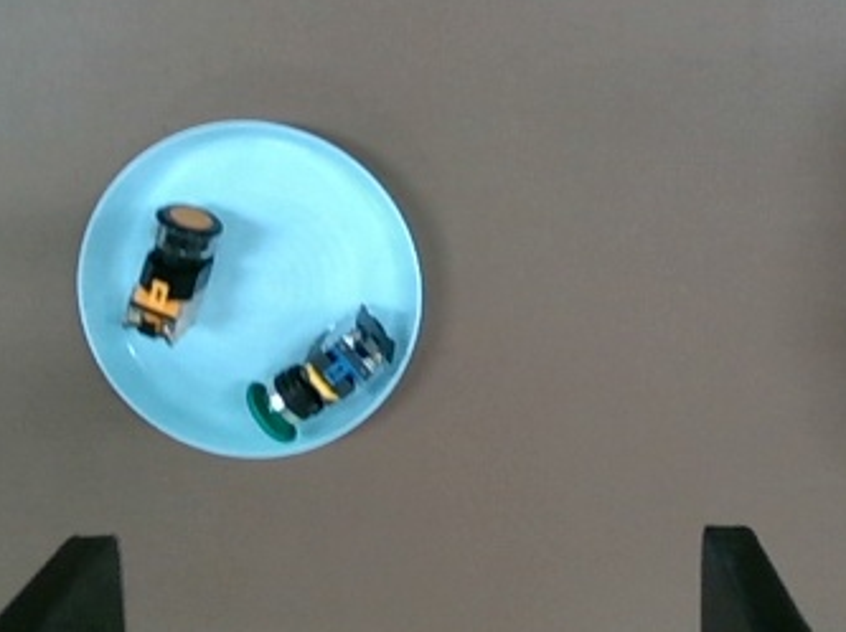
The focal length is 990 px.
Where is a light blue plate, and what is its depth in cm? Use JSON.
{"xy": [316, 247], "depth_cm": 54.0}
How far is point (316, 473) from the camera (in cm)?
56.0
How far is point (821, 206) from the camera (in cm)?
53.7
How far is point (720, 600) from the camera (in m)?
0.137
